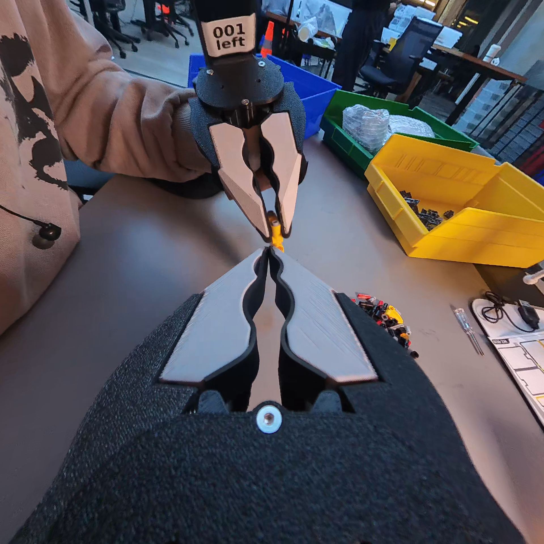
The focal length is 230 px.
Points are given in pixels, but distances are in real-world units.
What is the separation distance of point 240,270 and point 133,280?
0.545 ft

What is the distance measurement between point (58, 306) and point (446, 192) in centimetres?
66.9

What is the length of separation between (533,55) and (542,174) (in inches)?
79.25

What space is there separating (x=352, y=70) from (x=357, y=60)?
8.0cm

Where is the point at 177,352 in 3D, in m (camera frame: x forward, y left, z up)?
(0.071, 0.029, -0.025)

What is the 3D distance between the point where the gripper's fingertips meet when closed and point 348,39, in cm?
280.9

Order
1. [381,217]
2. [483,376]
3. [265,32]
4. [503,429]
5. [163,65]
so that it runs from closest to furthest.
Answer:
[503,429], [483,376], [381,217], [265,32], [163,65]

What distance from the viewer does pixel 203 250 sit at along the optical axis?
0.268 meters

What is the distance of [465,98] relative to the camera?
249.7cm

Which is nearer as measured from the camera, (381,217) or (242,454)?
(242,454)

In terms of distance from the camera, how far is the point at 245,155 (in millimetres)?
182

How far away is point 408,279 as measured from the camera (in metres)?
0.325

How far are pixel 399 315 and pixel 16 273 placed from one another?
1.175ft

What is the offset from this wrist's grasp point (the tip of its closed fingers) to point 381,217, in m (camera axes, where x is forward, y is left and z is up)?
(0.263, -0.199, 0.085)

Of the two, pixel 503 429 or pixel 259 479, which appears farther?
pixel 503 429

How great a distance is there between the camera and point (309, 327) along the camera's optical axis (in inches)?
3.15

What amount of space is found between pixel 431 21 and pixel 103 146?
420.4 centimetres

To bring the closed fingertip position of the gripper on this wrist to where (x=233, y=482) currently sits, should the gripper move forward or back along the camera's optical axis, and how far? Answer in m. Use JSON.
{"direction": "back", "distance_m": 0.110}

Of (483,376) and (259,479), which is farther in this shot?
(483,376)

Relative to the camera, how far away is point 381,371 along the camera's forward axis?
0.066m

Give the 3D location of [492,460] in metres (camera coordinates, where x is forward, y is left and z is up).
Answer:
(0.199, -0.193, -0.164)

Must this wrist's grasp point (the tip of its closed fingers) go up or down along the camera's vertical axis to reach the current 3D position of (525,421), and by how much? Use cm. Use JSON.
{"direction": "down", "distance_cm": 16.5}

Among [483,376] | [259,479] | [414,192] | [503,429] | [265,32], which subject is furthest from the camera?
[265,32]

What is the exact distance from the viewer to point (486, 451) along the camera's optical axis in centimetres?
20.3

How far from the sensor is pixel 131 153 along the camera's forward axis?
0.284m

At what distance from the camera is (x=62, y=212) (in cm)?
21.2

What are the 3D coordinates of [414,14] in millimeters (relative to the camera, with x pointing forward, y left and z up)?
(3529, -2210, 3985)
